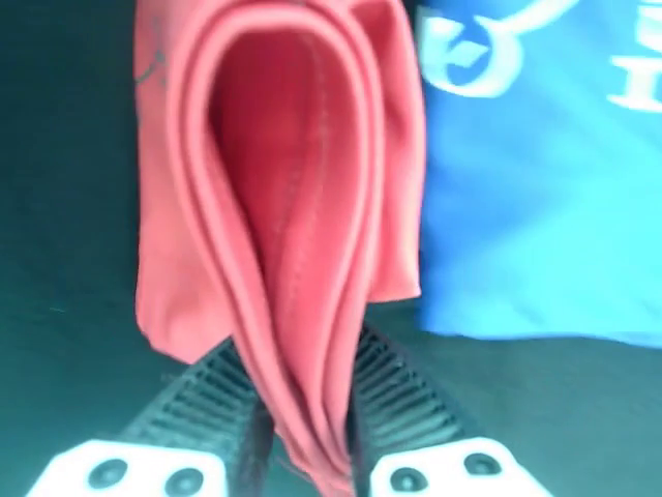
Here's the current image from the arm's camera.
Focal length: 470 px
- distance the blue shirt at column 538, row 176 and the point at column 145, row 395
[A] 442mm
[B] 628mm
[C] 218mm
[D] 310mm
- [C] 218mm
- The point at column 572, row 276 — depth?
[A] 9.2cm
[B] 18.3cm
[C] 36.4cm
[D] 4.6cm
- [B] 18.3cm
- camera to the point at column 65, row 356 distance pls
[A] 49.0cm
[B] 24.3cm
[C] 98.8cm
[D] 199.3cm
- [B] 24.3cm
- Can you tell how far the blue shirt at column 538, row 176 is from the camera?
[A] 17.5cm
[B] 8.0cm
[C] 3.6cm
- [A] 17.5cm
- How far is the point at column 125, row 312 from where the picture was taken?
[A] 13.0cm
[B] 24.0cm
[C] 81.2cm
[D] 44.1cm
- [B] 24.0cm
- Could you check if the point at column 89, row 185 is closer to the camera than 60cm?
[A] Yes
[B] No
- [A] Yes
